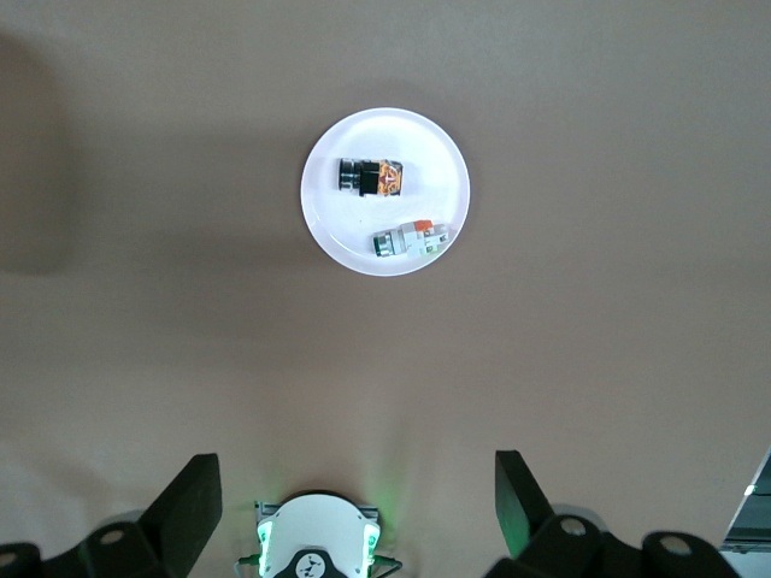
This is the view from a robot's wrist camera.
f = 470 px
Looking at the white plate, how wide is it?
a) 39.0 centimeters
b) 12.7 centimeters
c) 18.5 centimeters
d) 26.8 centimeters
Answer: c) 18.5 centimeters
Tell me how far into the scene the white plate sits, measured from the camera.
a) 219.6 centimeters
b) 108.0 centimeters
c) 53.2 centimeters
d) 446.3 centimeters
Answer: c) 53.2 centimeters
